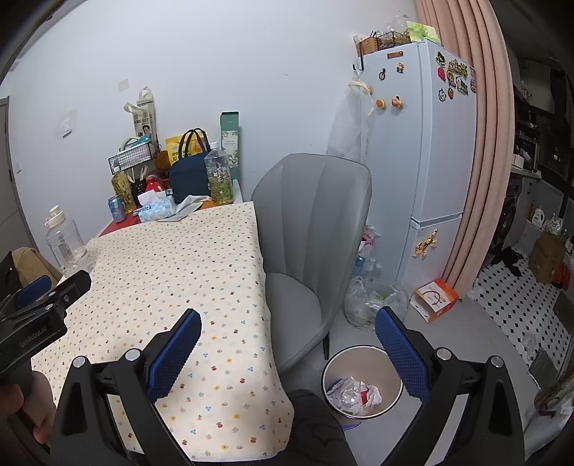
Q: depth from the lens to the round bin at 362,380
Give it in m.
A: roughly 0.680 m
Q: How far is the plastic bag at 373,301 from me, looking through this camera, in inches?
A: roughly 40.0 in
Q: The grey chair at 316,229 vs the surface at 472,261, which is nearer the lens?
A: the grey chair at 316,229
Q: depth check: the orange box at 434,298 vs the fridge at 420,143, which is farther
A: the orange box
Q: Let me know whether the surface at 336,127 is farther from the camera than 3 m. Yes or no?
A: no
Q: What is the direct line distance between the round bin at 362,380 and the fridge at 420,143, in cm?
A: roughly 98.6 cm
